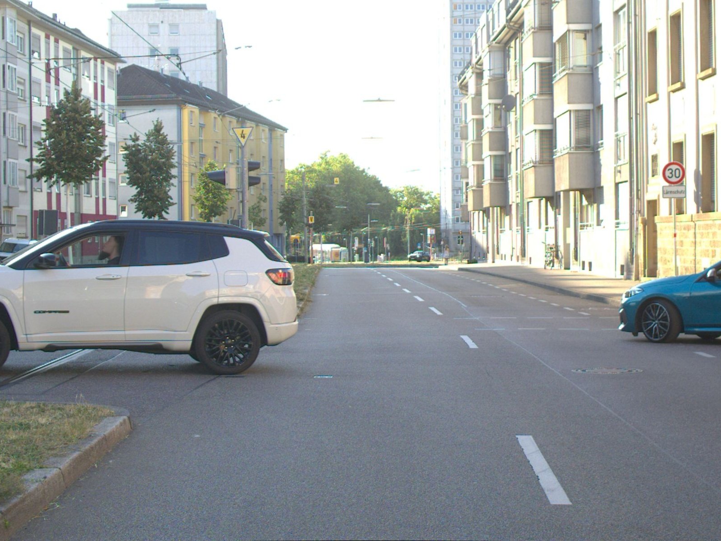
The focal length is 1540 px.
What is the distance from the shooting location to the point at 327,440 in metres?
11.4

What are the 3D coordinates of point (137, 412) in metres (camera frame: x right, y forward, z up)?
(-1.78, 12.33, -1.13)

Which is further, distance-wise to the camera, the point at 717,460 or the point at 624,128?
the point at 624,128

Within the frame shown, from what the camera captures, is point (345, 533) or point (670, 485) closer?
point (345, 533)

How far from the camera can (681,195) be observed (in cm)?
3915

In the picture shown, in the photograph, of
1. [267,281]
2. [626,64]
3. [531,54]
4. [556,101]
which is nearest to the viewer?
[267,281]

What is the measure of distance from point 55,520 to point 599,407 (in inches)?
265

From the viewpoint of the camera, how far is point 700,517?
8524 millimetres

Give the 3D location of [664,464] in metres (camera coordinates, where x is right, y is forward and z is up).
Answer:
(2.08, 10.54, -1.31)

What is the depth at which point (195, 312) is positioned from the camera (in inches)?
648

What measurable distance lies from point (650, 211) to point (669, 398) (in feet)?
104

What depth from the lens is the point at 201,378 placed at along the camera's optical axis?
53.5 ft

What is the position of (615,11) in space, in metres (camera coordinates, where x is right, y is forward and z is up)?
(8.49, 51.31, 8.55)

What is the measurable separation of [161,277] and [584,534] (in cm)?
909

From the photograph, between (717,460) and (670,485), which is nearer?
(670,485)

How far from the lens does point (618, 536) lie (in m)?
7.93

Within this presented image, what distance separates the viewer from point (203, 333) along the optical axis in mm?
16492

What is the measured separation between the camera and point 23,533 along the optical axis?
770cm

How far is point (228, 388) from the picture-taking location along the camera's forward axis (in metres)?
15.1

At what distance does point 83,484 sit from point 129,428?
6.41ft

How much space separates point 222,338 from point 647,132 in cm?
3171

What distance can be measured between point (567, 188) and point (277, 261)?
1866 inches

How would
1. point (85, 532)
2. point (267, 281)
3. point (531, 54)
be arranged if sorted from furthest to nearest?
point (531, 54), point (267, 281), point (85, 532)
